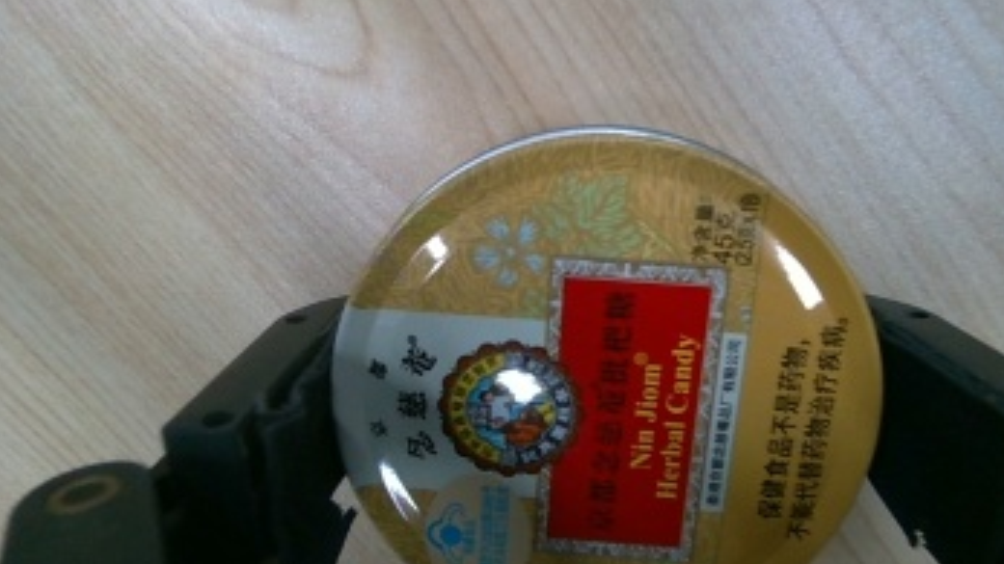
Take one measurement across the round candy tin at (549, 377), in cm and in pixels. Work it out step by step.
Physical size ≈ 6.0 cm
Endpoints: (334, 377), (878, 377)
Apparent size = 878 - 334 = 544 px
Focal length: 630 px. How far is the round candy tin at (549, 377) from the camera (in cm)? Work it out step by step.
Distance = focal length * physical size / apparent size = 630 * 6.0 / 544 = 6.9 cm
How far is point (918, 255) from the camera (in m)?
0.10
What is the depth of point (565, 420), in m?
0.07
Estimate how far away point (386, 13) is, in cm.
9.1
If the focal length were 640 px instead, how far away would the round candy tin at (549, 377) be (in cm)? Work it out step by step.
Distance = focal length * physical size / apparent size = 640 * 6.0 / 544 = 7.1 cm
